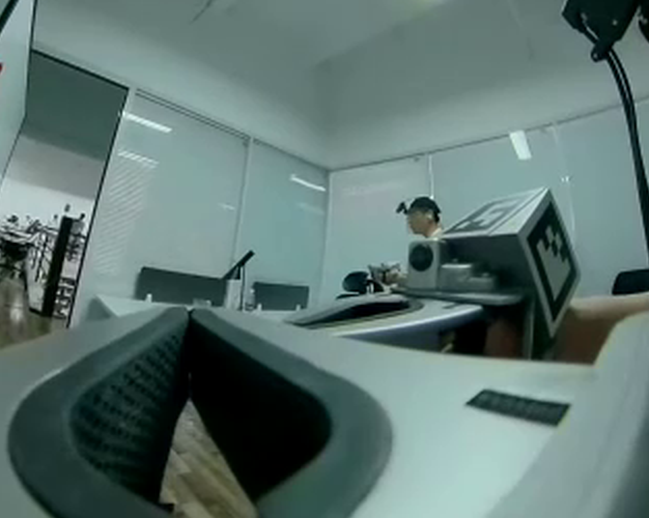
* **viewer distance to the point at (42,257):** 8.4 ft.
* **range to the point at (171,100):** 6.7 ft.
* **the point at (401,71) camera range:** 10.6 ft.
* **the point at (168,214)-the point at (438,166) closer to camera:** The point at (168,214).
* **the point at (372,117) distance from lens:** 11.4 ft.
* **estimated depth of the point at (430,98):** 10.2 ft.
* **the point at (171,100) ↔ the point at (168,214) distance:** 3.1 ft.
